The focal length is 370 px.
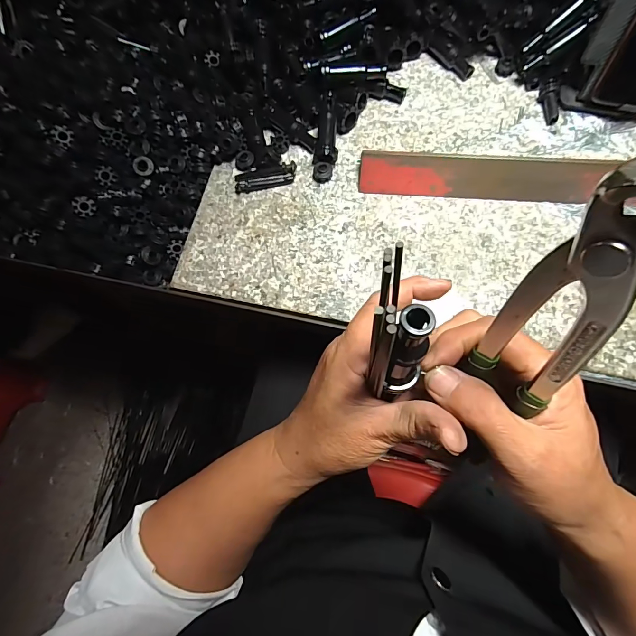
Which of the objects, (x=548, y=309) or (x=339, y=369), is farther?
(x=548, y=309)

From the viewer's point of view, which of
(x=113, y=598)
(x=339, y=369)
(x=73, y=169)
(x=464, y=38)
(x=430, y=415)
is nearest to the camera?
(x=430, y=415)

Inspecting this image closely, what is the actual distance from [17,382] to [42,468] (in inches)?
11.25

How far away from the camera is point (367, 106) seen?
1.290ft

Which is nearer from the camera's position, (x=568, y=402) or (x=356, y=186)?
(x=568, y=402)

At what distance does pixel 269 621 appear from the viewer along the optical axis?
0.652 feet

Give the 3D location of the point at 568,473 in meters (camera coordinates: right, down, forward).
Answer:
(0.113, 0.070, 0.166)

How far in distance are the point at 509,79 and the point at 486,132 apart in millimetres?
76

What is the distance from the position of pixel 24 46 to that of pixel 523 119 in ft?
1.67

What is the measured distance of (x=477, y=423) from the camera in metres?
0.17

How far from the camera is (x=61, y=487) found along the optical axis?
114.1 cm

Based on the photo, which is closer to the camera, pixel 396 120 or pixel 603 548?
pixel 603 548

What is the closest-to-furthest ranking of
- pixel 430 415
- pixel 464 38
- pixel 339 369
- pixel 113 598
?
pixel 430 415
pixel 339 369
pixel 113 598
pixel 464 38

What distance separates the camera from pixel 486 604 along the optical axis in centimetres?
22.4

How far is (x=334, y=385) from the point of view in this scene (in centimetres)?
20.1

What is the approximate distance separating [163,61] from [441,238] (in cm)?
33.2

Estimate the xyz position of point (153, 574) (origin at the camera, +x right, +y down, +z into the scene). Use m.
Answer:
(-0.105, 0.163, 0.234)

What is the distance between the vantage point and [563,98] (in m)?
0.37

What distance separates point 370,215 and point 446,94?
0.17m

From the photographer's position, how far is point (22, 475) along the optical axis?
1128 millimetres

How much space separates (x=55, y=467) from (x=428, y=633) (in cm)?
128.0

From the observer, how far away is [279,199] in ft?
1.20

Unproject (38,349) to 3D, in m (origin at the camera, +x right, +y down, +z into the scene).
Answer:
(-0.816, 0.091, 1.076)
